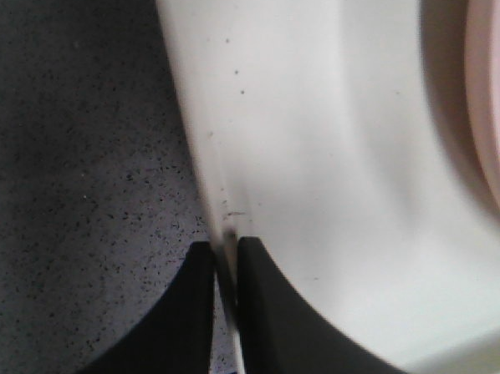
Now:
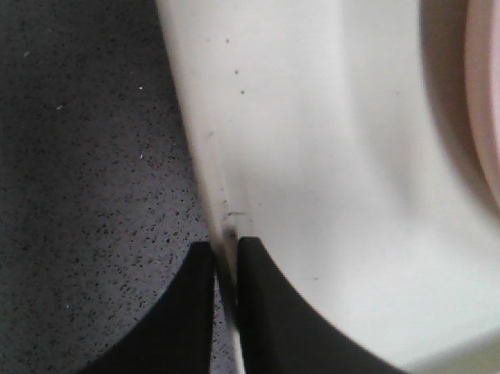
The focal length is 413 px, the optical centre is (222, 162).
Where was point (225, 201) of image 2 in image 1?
moved
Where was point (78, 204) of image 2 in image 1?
[24, 51]
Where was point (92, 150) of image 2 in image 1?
[38, 1]
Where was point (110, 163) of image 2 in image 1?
[56, 14]
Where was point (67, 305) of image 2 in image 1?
[13, 147]
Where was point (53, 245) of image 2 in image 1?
[0, 90]
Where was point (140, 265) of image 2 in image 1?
[87, 112]
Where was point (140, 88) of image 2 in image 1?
out of view
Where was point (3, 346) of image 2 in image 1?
out of view
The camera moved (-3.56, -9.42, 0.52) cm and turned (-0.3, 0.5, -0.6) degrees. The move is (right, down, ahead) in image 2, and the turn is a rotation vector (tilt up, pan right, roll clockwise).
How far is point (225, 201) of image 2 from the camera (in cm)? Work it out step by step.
Same point in image 1: it moved, so can't triangulate
Depth by eye ≈ 13.5 cm
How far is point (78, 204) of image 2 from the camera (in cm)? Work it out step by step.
Same point in image 1: (24, 51)
Lens distortion: small
Corrected for the turn = (24, 51) rotated by (0.3, -0.5, 0.6) degrees = (20, 46)
Shift in y = 46 - 204 = -158 px
Pixels from centre = 46 - 162 = -116 px
Depth = (focal length · move down - pixels from centre · move ahead) / shift = (413 · (-9.42) - (-116) · 0.52) / (-158) = (-3890.46 - (-60.32)) / (-158) = -3830.14 / (-158) = 24.2 cm
